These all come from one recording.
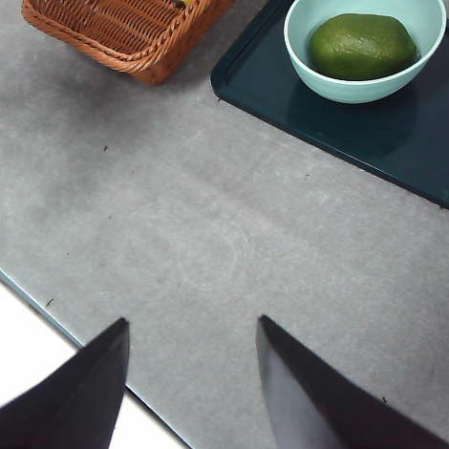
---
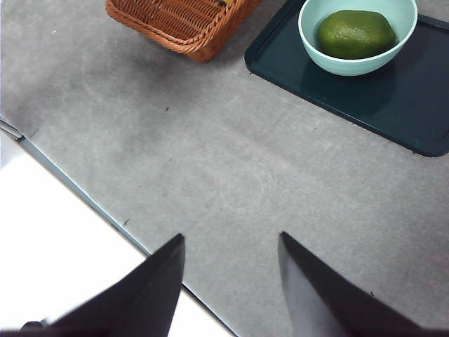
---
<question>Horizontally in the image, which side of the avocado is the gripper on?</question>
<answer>left</answer>
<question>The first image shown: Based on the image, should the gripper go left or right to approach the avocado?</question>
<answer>right</answer>
